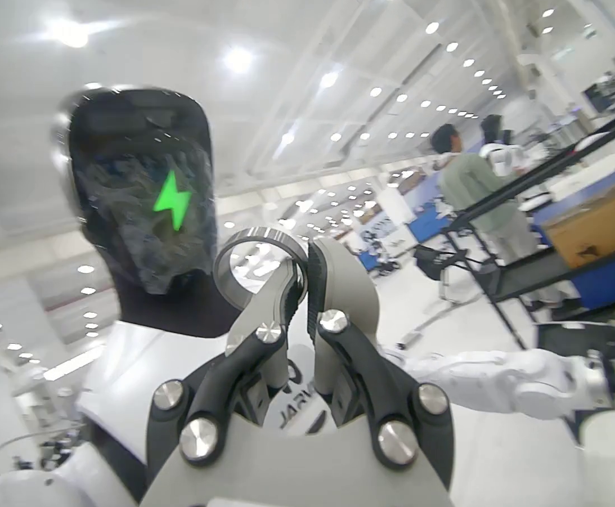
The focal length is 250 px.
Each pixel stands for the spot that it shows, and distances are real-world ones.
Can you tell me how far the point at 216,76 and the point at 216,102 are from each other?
31.1 centimetres

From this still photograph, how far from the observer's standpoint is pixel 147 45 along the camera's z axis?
2.307 metres

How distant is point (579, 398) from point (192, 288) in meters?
0.592

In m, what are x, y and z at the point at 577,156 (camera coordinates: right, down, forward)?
(0.882, -0.316, 0.811)

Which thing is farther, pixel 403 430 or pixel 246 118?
pixel 246 118

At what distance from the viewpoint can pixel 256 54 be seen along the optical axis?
2890 millimetres

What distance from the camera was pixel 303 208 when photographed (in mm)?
5497

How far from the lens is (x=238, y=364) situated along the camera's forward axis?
7.4 cm

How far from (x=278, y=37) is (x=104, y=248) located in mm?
3555

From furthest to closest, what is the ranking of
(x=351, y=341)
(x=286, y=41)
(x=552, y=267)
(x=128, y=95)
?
(x=286, y=41) → (x=552, y=267) → (x=128, y=95) → (x=351, y=341)

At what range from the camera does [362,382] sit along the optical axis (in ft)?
0.226

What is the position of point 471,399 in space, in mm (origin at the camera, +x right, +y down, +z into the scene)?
(304, 270, 467)

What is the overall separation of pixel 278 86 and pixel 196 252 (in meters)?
3.817

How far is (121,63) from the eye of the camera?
2.321 metres

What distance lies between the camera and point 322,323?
85 mm

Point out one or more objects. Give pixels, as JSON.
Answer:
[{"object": "ring", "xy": [264, 236]}]

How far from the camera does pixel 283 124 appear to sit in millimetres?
4008

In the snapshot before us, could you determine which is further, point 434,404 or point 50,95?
point 50,95
